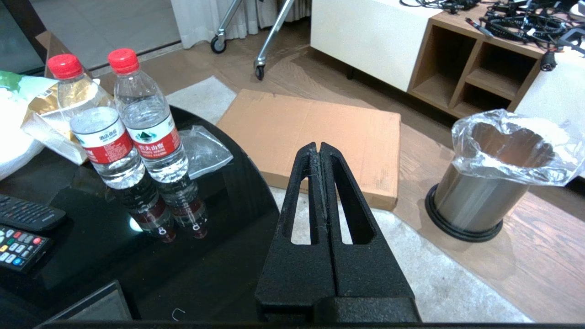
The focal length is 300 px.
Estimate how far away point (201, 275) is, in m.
0.374
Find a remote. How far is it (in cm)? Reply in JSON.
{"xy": [29, 216], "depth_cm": 42.6}
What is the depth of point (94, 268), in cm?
38.6
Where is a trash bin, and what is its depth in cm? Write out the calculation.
Location: (518, 152)
Endpoints: (464, 118), (521, 196)
Span in the image = √((521 - 464)² + (196 - 118)²) = 97 px
Real span ≈ 24.7 cm
Distance from the camera = focal length · real span / span in the image = 300 · 24.7 / 97 = 76.4 cm
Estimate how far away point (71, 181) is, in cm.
49.1
